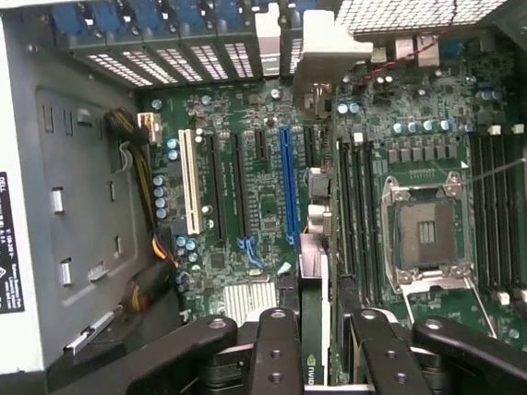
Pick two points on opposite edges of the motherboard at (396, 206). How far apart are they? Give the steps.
Actual span ~ 31.1 cm
Endpoints: (165, 228), (522, 195)
Span in the image = sqrt((522 - 165)**2 + (228 - 195)**2) = 359 px
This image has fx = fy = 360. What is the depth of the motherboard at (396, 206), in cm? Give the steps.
Depth = focal length * actual span / span in the image = 360 * 31.1 / 359 = 31.2 cm
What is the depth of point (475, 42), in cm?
30.2
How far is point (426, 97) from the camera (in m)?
0.313
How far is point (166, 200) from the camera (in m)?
0.306
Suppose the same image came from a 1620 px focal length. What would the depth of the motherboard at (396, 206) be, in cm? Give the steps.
Depth = focal length * actual span / span in the image = 1620 * 31.1 / 359 = 140.3 cm
